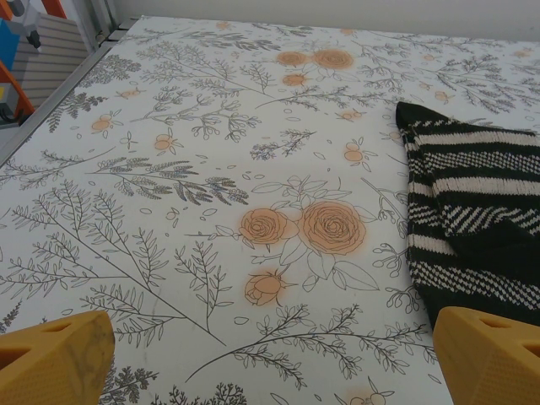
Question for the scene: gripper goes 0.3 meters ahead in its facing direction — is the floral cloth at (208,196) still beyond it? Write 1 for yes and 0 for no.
0
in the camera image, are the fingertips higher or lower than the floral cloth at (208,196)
lower
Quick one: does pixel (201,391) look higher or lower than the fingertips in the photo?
lower
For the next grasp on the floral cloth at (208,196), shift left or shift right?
left
